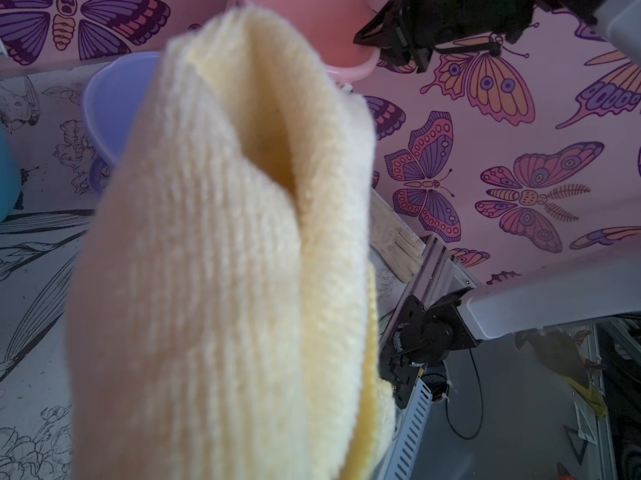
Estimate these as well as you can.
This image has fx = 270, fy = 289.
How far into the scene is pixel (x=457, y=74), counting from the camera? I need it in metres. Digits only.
0.530
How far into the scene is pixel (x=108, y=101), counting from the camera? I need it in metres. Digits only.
0.257
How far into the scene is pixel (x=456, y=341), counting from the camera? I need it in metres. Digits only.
0.435
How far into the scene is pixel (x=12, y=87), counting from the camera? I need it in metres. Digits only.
0.356
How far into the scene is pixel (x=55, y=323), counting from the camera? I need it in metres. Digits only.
0.280
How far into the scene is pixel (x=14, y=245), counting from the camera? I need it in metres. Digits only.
0.288
